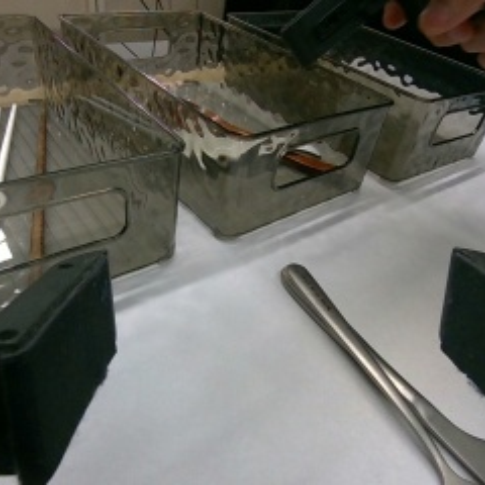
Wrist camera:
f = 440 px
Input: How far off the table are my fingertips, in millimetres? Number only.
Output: 109
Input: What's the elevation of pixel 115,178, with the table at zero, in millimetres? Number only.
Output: 68
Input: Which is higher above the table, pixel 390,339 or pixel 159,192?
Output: pixel 159,192
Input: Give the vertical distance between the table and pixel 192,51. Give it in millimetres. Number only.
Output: 35
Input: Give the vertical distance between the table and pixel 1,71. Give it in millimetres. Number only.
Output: 31
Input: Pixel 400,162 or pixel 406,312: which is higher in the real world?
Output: pixel 400,162
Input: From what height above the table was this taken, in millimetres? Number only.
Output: 184
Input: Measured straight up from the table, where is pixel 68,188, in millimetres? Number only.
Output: 68
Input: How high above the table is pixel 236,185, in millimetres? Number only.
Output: 45
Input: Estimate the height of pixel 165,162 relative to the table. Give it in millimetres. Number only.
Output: 71
